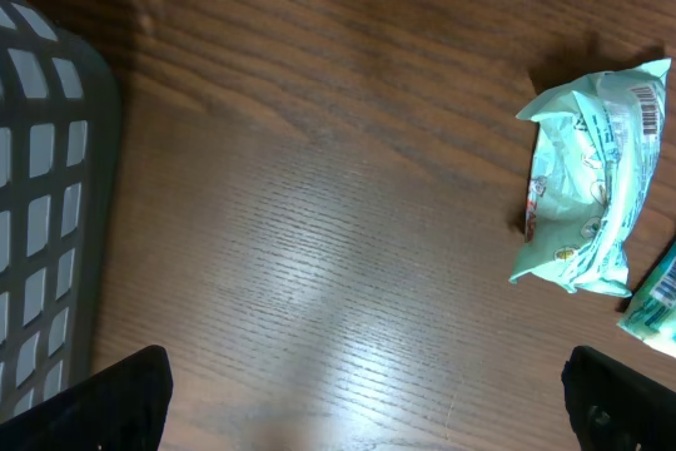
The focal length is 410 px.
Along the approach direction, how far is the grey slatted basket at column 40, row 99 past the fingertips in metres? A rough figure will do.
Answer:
0.09 m
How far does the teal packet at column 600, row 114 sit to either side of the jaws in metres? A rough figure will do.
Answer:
0.11 m right
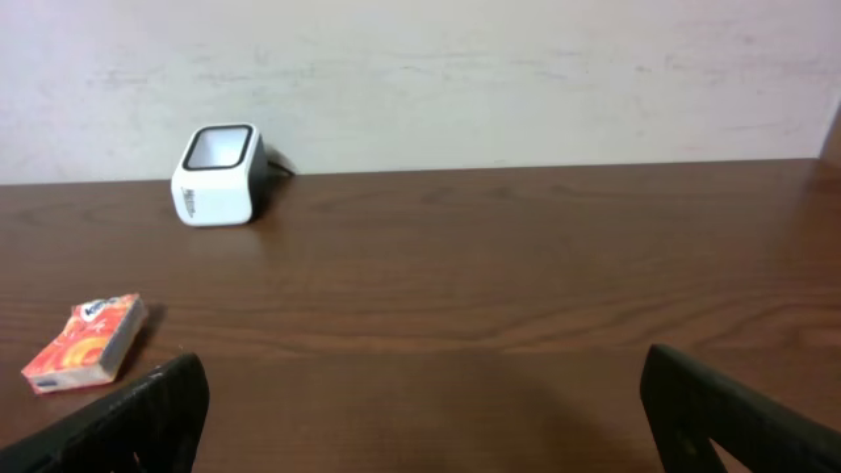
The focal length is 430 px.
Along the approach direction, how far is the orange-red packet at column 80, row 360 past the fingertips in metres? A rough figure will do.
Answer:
0.15 m
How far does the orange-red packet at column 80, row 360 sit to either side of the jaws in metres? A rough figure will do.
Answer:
0.23 m left
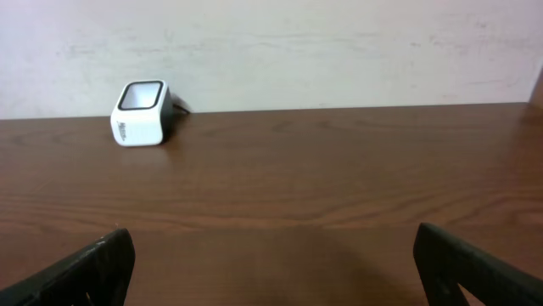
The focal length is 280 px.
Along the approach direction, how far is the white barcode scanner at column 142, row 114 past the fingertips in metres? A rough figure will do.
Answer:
0.38 m
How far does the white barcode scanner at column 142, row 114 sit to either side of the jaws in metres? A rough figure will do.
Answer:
0.22 m left
